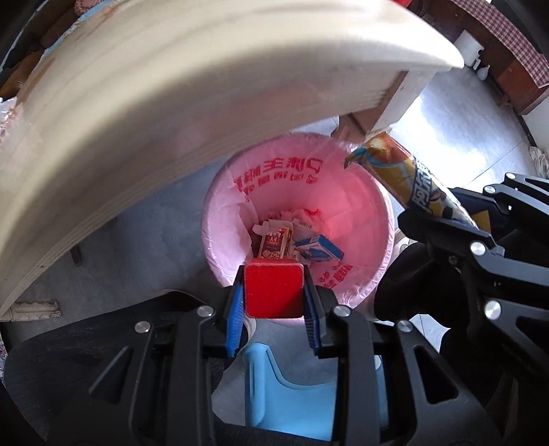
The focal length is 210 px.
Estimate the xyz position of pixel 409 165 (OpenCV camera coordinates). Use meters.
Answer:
(0.065, -0.027, 0.084)

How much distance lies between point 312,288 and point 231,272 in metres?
0.18

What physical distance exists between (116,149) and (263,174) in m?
0.27

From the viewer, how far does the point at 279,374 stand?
332mm

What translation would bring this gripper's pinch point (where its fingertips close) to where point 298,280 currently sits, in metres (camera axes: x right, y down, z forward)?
(0.012, -0.006, -0.032)

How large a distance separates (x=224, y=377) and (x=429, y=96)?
135.3 centimetres

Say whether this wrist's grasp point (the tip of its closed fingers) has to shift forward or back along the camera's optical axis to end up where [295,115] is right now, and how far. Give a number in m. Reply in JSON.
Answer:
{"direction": "forward", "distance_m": 0.042}

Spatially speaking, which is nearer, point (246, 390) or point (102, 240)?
point (246, 390)

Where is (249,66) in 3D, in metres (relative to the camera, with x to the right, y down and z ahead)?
(-0.013, -0.077, 0.084)

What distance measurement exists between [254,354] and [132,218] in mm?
506

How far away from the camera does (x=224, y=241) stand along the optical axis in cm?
29.2

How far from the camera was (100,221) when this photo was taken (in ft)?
0.53

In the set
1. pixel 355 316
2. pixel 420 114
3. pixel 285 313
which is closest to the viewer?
pixel 355 316

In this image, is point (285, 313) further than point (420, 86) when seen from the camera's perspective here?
No

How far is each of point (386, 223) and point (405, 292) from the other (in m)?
0.17

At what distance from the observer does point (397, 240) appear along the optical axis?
0.46 meters

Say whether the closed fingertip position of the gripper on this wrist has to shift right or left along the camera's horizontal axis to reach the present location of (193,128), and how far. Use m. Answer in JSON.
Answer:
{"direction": "left", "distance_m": 0.052}

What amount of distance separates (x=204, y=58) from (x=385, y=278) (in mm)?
444

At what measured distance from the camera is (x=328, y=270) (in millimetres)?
375

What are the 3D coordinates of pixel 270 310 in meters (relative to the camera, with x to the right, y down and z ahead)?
(-0.002, 0.044, 0.097)

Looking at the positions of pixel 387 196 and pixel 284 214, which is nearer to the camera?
pixel 387 196

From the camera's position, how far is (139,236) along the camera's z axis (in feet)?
1.71

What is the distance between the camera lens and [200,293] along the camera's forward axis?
19.64 inches

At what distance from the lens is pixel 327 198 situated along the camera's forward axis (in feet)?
1.34

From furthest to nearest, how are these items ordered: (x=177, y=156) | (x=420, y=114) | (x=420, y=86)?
(x=420, y=114), (x=420, y=86), (x=177, y=156)

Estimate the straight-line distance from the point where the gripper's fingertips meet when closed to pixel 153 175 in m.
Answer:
0.13

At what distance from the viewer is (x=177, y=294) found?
14.22 inches
